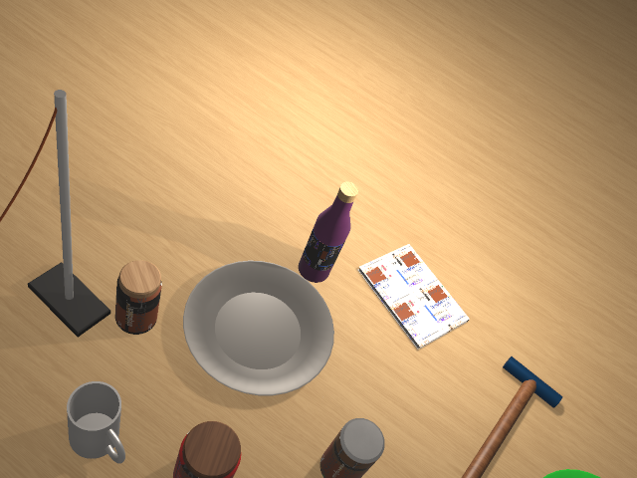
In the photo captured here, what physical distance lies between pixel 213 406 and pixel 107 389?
0.186 metres

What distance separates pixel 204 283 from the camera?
1196 millimetres

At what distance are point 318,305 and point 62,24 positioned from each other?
2.767 feet

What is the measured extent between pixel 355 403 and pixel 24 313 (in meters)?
0.548

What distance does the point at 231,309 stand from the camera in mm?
1200

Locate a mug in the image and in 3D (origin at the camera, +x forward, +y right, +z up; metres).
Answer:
[95, 413], at (1.038, -0.329, -0.257)

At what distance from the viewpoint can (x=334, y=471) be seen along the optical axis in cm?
103.0

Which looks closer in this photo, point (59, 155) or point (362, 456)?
point (59, 155)

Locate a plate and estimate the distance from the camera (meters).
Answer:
(258, 328), 1.192 meters

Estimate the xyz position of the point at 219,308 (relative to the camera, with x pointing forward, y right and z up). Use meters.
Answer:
(1.194, -0.168, -0.117)

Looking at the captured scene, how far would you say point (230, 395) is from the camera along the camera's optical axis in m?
1.112

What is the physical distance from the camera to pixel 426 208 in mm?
1463

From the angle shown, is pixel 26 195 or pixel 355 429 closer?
pixel 355 429

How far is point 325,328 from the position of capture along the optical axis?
1.207 meters

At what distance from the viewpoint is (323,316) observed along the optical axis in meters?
1.220

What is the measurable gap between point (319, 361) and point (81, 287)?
16.04 inches

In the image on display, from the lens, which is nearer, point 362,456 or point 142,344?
point 362,456

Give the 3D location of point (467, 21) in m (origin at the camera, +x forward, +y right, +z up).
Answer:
(1.920, 0.406, 0.593)

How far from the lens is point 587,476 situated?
1162 millimetres
